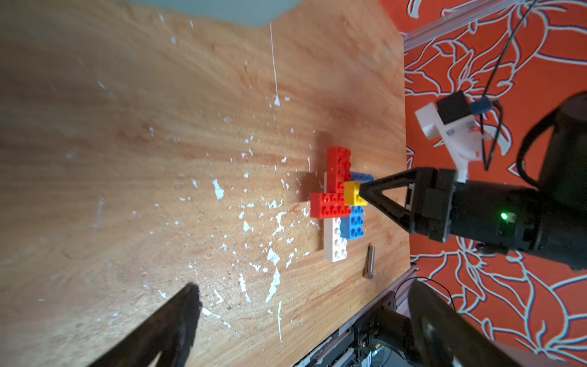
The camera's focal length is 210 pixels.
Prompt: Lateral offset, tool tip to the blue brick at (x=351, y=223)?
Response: right: 3 inches

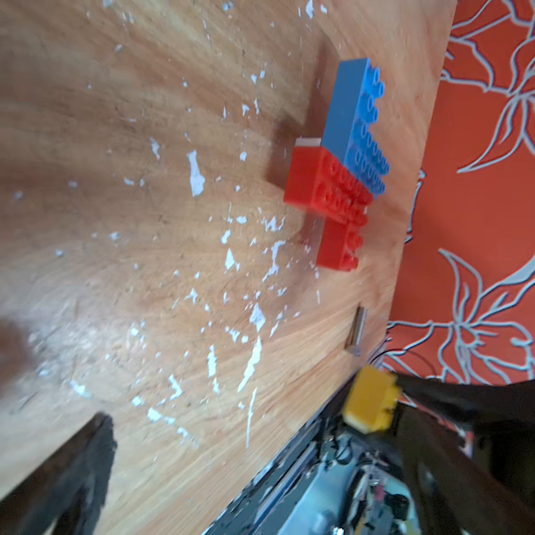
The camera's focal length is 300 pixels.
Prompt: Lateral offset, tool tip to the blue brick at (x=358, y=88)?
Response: right: 3 inches

